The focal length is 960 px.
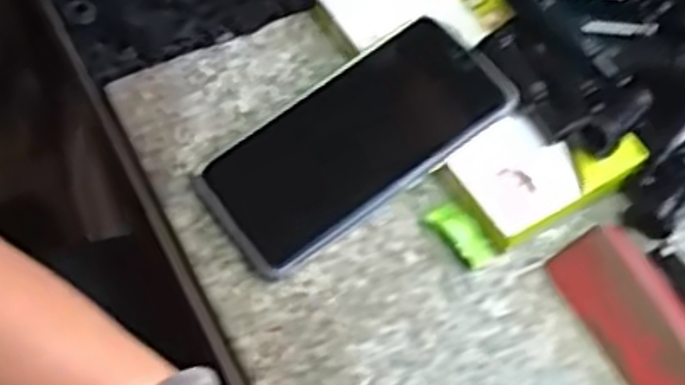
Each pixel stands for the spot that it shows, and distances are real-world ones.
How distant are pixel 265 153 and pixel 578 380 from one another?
190mm

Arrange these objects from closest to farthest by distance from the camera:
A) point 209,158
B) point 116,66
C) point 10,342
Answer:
point 10,342, point 209,158, point 116,66

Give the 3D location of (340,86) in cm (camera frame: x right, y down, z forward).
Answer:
(-0.1, -5.6, 51.3)

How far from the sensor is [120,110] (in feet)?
1.709

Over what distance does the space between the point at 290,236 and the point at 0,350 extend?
0.149m

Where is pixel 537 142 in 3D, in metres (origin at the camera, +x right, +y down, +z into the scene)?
(0.101, -0.026, 0.505)

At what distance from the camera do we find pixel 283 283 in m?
0.475

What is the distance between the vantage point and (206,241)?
0.484 metres

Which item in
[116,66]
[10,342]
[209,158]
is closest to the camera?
[10,342]

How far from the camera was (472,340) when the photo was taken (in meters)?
0.471

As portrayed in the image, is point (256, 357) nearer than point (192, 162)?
Yes

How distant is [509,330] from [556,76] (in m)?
0.137

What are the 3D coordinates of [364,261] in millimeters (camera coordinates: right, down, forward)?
(11, 35, 489)

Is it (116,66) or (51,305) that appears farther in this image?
(116,66)

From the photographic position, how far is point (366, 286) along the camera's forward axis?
1.582 feet

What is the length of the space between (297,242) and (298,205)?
0.021 meters

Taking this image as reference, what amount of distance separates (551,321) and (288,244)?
13.4 centimetres

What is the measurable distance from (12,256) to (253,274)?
11.8 cm

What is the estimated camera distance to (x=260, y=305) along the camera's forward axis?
1.546ft

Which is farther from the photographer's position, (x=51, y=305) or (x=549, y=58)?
(x=549, y=58)

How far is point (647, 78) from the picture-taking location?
1.686 ft

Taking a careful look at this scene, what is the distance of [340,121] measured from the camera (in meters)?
0.505

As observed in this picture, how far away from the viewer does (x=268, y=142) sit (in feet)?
1.646
